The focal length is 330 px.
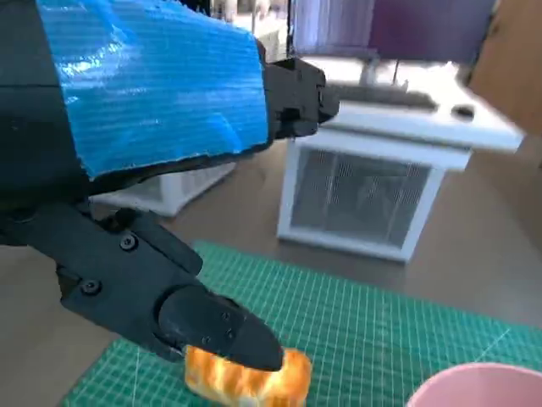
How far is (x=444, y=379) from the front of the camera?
0.223 metres

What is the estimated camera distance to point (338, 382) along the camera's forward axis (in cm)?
30.9

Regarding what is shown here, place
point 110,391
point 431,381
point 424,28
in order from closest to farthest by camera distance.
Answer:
point 431,381 → point 110,391 → point 424,28

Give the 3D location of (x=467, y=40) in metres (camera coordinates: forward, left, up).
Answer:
(0.934, -0.562, 0.469)

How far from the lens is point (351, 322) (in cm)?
37.1

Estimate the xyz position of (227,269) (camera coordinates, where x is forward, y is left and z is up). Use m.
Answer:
(0.427, 0.055, -0.082)

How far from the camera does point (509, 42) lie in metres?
2.968

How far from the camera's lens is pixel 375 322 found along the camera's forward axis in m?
0.374

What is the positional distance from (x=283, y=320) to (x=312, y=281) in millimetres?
75

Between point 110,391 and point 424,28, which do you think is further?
point 424,28

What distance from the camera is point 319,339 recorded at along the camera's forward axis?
1.141ft

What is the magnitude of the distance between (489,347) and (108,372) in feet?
1.281

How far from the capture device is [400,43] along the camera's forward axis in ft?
3.186

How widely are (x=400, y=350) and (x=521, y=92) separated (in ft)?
11.293

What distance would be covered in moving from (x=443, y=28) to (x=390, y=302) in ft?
2.913

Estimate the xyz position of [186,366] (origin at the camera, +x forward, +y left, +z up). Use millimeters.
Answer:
(279, 70, -136)

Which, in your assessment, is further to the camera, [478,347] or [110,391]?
[478,347]

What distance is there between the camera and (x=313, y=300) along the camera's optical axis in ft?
1.292

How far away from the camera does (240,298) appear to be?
387 mm

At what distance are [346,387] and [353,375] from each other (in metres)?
0.015

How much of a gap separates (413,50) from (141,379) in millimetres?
1062

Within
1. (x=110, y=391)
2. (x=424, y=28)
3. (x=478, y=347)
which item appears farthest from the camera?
(x=424, y=28)

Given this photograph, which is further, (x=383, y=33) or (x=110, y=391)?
(x=383, y=33)
